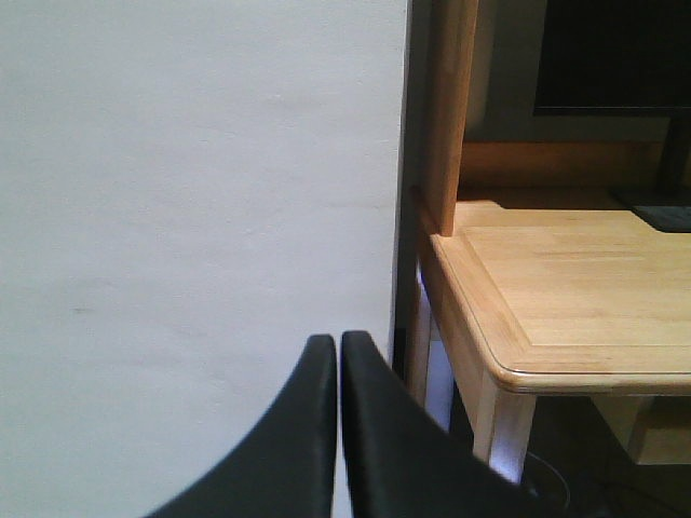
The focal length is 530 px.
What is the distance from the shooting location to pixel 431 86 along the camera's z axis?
80.6 cm

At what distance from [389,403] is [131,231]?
73.2 cm

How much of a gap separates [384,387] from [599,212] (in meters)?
0.846

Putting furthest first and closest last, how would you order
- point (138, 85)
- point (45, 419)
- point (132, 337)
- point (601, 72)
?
point (45, 419)
point (132, 337)
point (601, 72)
point (138, 85)

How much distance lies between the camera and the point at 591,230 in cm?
76.5

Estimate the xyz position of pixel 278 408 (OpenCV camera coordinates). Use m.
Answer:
(-0.009, 0.028, 0.086)

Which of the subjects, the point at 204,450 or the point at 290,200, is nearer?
the point at 290,200

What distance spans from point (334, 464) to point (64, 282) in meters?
0.801

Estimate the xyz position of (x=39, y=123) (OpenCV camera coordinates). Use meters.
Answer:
(-0.380, -0.145, 0.695)

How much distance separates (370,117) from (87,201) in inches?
15.84

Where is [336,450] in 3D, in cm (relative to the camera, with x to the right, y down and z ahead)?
(0.0, 3.8, 9.6)

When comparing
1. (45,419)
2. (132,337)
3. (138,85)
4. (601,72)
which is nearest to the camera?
(138,85)

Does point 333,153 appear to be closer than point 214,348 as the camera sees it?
Yes

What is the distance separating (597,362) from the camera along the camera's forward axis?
486 mm

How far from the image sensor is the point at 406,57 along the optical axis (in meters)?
0.656

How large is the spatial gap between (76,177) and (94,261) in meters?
0.127

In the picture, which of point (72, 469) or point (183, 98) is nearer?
point (183, 98)

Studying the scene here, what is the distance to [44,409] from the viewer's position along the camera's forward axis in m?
0.881

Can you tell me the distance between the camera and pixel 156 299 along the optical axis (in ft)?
2.622

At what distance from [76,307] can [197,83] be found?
389 mm

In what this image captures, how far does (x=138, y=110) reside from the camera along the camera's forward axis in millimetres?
688

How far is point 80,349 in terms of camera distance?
834mm

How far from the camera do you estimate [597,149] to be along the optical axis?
3.025ft
